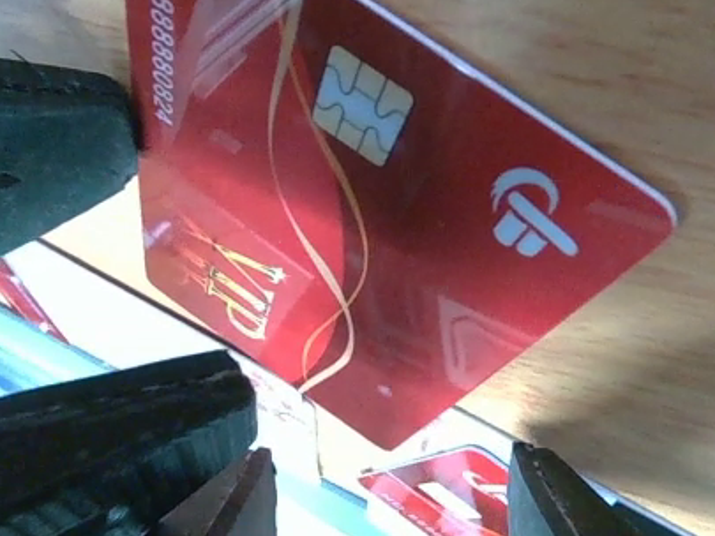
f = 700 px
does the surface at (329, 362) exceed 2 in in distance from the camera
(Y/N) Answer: Y
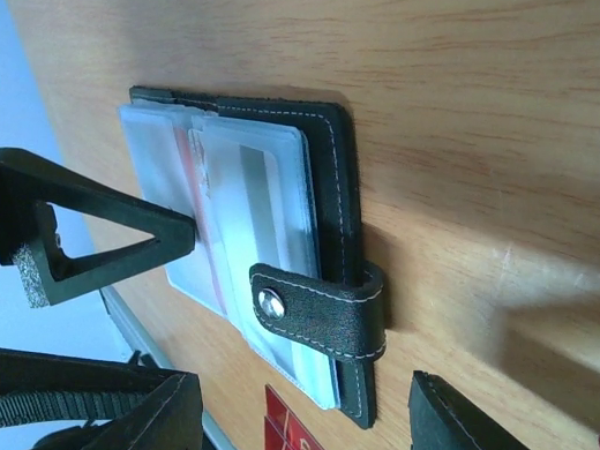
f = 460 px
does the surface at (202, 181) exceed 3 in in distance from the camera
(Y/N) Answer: Y
